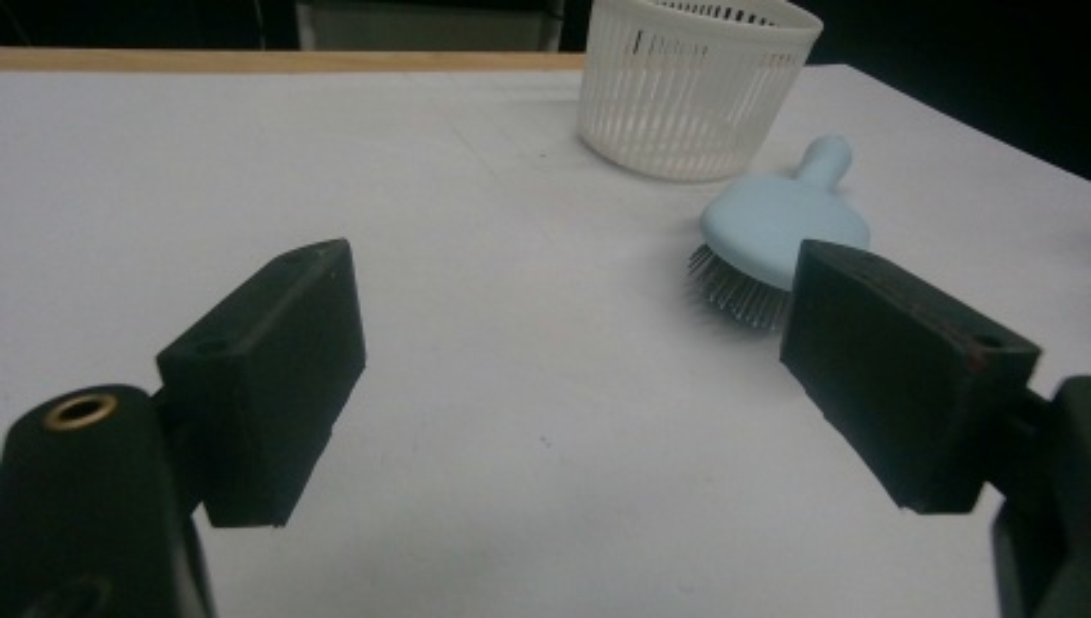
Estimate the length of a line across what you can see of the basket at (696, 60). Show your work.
Actual size ≈ 12.2 cm
Opposite edges: (582, 90), (788, 90)
Apparent size = 788 - 582 = 206 px
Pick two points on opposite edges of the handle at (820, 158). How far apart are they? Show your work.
Actual size ≈ 2.7 cm
Opposite edges: (806, 151), (845, 171)
Apparent size = sqrt((845 - 806)^2 + (171 - 151)^2) = 44 px
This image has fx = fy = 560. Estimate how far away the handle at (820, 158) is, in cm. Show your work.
Distance = focal length * actual size / apparent size = 560 * 2.7 / 44 = 34.4 cm
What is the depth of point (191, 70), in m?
0.386
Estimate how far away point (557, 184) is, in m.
0.322
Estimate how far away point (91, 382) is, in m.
0.169
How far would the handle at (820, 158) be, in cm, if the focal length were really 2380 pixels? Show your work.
Distance = focal length * actual size / apparent size = 2380 * 2.7 / 44 = 146.0 cm
